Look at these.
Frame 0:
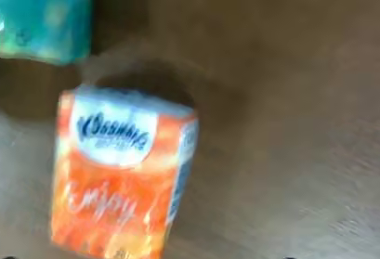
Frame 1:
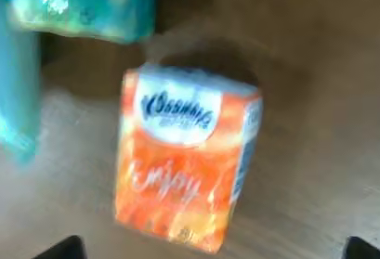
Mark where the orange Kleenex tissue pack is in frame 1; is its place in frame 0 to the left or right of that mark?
left

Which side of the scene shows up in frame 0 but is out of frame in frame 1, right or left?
right

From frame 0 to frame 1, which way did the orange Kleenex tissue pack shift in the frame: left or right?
right

